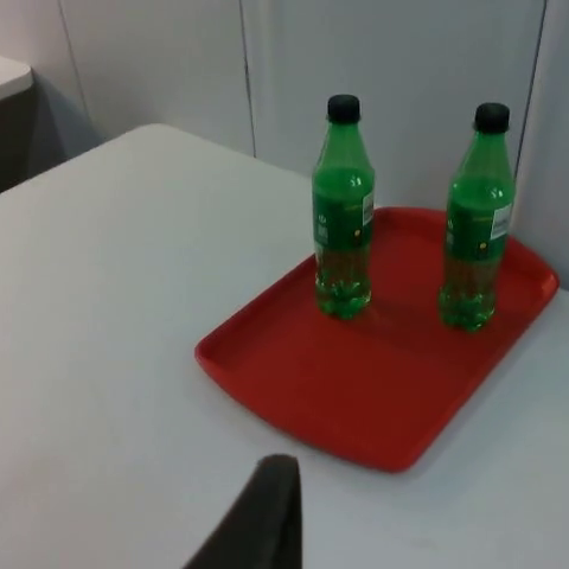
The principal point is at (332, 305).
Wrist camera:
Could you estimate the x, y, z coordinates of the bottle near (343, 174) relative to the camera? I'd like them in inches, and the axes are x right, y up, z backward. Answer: 0.4, 4.8, -26.5
